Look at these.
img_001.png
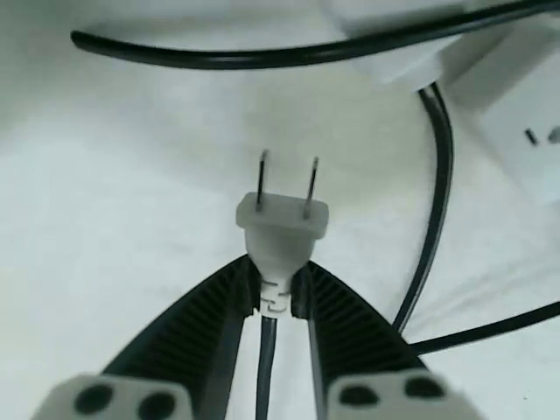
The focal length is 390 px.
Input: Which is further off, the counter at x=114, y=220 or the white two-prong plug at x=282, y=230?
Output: The counter is further away.
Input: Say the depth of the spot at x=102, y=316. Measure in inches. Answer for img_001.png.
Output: Looks like 6.4 in.
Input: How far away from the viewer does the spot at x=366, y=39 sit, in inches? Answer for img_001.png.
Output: The camera is 4.1 in from the spot at x=366, y=39.
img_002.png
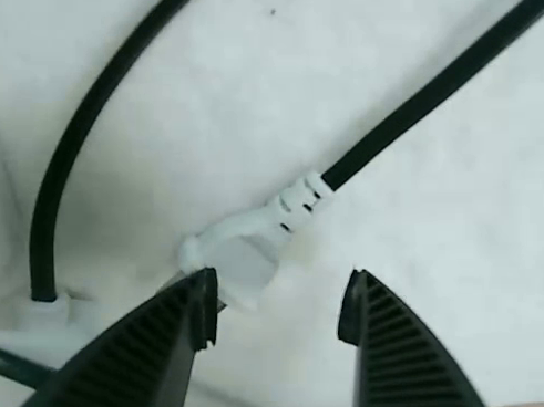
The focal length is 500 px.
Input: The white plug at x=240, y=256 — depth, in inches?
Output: Roughly 5.0 in.
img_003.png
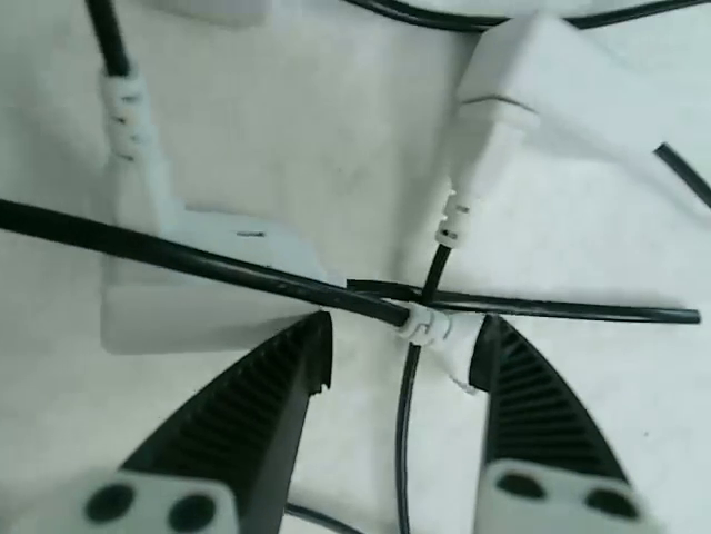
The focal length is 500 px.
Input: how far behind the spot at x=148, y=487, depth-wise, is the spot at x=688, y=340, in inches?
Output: Estimated 3.8 in.
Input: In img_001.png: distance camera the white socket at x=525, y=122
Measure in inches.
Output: Roughly 4.6 in.
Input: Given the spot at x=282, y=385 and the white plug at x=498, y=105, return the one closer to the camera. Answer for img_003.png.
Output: The spot at x=282, y=385 is in front.
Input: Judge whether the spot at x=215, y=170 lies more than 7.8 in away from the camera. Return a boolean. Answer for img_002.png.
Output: False
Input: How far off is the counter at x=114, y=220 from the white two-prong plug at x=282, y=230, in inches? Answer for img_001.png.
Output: 2.6 in
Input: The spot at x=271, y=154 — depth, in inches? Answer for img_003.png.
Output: About 5.2 in from the camera.
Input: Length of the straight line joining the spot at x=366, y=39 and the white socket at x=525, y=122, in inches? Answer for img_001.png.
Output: About 2.1 in.
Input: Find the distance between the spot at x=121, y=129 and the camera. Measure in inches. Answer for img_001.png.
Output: 4.9 in, roughly.
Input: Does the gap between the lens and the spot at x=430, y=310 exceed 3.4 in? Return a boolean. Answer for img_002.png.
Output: True
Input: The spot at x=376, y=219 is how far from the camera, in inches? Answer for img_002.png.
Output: The depth is 5.2 in.
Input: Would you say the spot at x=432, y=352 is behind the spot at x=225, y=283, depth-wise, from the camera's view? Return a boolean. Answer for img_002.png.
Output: False
